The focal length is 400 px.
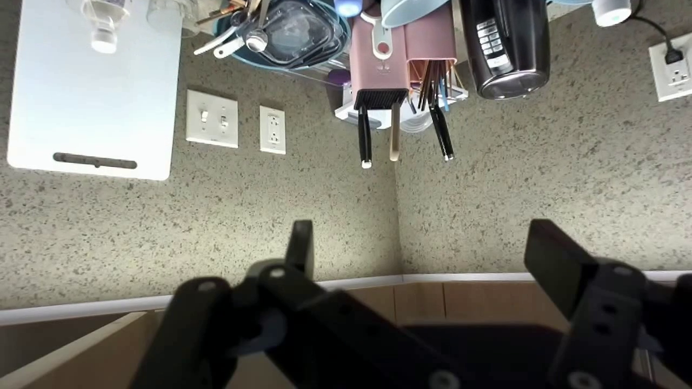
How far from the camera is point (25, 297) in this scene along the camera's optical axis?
0.624m

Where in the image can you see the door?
[92, 350]

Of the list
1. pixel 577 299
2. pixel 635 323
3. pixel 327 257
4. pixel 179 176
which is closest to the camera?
pixel 635 323

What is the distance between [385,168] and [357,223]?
212 millimetres

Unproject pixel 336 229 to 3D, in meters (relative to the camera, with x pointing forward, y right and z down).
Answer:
(1.051, -0.032, 0.090)

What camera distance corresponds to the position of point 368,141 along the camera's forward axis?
30.89 inches

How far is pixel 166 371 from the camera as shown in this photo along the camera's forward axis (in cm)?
7.9

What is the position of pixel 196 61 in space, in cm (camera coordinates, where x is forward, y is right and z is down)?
(86.5, -33.2, -29.3)

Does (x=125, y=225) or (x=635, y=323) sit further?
(x=125, y=225)

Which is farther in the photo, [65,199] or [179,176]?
[179,176]

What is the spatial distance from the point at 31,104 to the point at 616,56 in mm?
1109

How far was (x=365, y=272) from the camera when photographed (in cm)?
109.2

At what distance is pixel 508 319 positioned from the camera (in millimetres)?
668

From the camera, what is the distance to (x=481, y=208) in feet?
3.383

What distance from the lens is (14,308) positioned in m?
0.614

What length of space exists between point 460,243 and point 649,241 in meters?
0.410

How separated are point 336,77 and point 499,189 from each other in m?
0.521

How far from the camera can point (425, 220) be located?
1.146 meters
